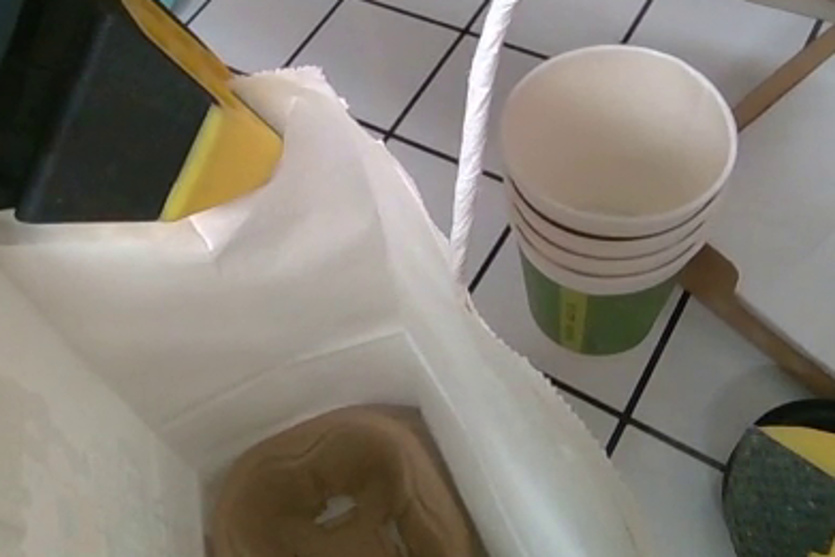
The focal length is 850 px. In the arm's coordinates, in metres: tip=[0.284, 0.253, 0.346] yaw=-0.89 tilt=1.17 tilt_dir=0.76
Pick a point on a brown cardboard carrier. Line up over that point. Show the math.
Brown cardboard carrier: pixel (355, 545)
Spot straight below the gripper: below the picture
Gap right in the picture ~ -0.044 m
Gap up in the picture ~ 0.084 m
Picture right, in the arm's axes = (cos(yaw), sin(yaw)) = (cos(-0.89), sin(-0.89)) = (0.629, -0.777)
Picture up, in the arm's axes = (-sin(yaw), cos(yaw)) = (0.777, 0.629)
Move = gap right * picture right + gap up * picture up = -0.044 * (0.629, -0.777) + 0.084 * (0.777, 0.629) = (0.038, 0.087) m
New position = tip + move = (0.284, 0.253) + (0.038, 0.087) = (0.322, 0.340) m
Length of the move = sqrt(0.038**2 + 0.087**2) = 0.095 m
Lined up to begin with (within 0.02 m)? 0.095 >= 0.02, so no
